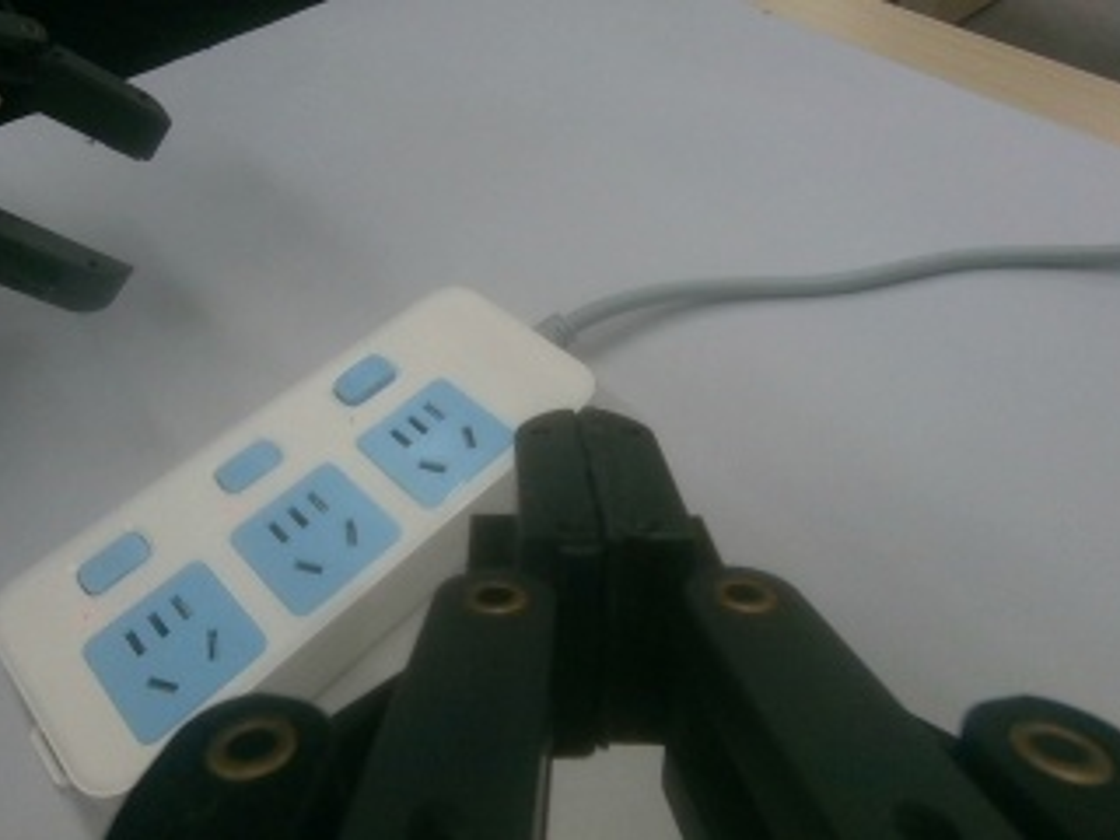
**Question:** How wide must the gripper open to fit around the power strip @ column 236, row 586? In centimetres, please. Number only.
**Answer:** 7.5

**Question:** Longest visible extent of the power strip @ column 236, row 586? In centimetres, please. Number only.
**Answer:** 16.6

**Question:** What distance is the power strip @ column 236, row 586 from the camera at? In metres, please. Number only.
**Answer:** 0.191

